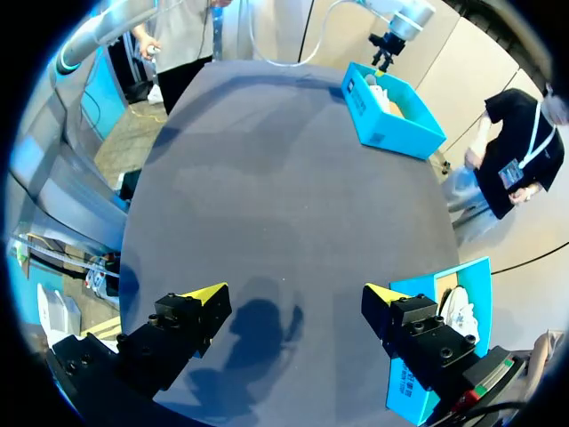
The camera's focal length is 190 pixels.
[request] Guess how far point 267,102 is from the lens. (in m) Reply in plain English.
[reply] Relative to the camera, point 267,102 sits at a depth of 0.534 metres.
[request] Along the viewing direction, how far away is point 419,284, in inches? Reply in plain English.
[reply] The depth of point 419,284 is 11.3 inches.
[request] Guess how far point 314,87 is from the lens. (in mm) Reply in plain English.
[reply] Point 314,87 appears at a camera distance of 615 millimetres.
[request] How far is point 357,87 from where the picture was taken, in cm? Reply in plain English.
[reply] Looking through the camera, point 357,87 is about 50.2 centimetres away.
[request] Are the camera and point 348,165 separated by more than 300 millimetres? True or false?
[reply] True
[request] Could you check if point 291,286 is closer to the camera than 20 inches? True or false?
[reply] True
